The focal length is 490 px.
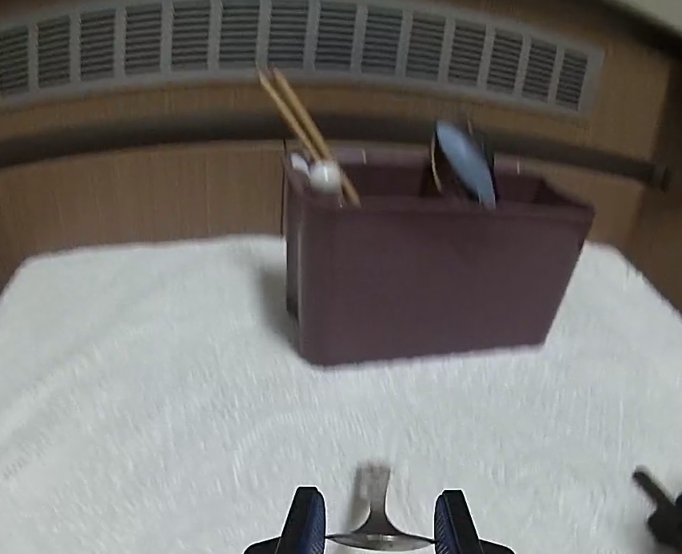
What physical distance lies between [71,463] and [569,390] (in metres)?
0.298

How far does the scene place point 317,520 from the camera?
0.104 m

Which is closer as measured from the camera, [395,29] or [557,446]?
[557,446]

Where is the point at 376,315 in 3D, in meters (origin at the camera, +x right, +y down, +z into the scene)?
(0.020, 0.022, 0.279)

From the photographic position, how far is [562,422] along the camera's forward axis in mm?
262

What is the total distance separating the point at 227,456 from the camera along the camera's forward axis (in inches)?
8.82

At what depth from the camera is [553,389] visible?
0.290 metres

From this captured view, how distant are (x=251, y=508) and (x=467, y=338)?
17.4 cm

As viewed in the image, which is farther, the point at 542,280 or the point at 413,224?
the point at 542,280

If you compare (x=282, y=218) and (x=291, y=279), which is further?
(x=282, y=218)

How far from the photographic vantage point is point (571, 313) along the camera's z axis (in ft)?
1.227

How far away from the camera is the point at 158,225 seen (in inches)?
16.29

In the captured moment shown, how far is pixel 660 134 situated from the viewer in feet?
1.505

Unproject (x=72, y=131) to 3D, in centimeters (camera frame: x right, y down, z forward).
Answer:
(-22.3, -13.1, 35.8)

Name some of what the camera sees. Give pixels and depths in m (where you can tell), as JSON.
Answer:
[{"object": "white lace cloth", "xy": [182, 409]}, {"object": "metal spoon", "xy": [373, 526], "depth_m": 0.194}, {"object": "maroon utensil holder", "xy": [428, 276], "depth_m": 0.274}]

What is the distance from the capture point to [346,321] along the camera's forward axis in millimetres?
278

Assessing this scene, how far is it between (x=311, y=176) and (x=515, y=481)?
0.659 ft

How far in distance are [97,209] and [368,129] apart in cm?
24.3
